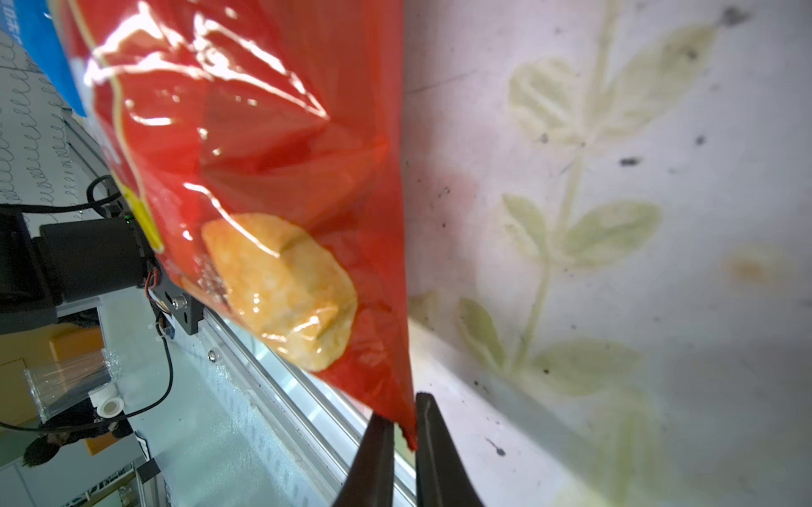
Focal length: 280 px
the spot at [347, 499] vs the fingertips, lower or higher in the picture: lower
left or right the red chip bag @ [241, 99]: left
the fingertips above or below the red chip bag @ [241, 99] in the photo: below
